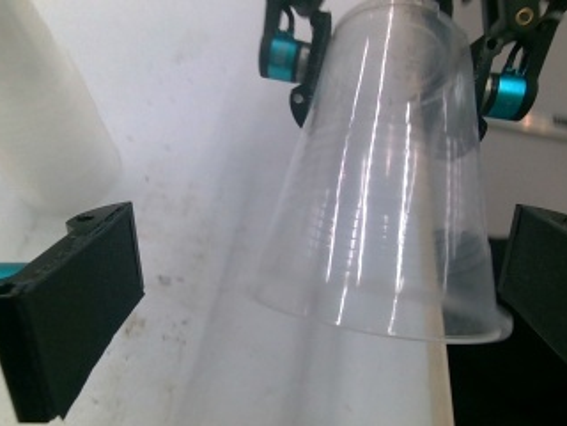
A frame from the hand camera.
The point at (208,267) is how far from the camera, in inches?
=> 9.7
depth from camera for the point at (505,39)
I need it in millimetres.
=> 133
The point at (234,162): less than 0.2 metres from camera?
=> No.
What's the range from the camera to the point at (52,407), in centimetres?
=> 6.5
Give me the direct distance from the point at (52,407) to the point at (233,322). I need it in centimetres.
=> 16.5
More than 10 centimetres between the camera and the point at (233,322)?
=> Yes.
